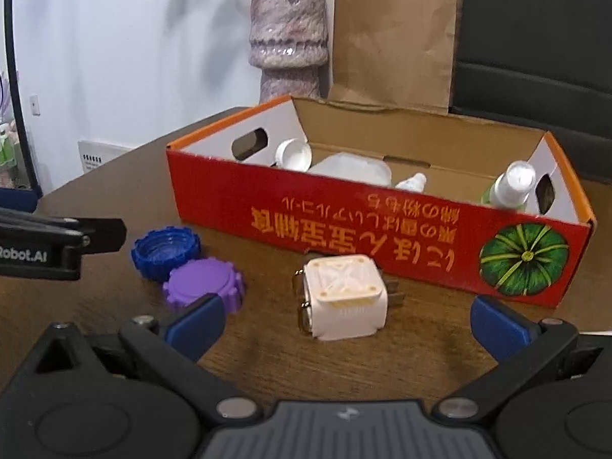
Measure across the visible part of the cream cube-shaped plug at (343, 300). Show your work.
Real span ≈ 5.1 cm
Endpoints: (340, 255), (346, 339)
Apparent span = √((346 - 340)² + (339 - 255)²) = 84 px
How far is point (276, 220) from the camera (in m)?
0.281
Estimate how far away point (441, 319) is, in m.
0.231
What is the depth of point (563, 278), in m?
0.222
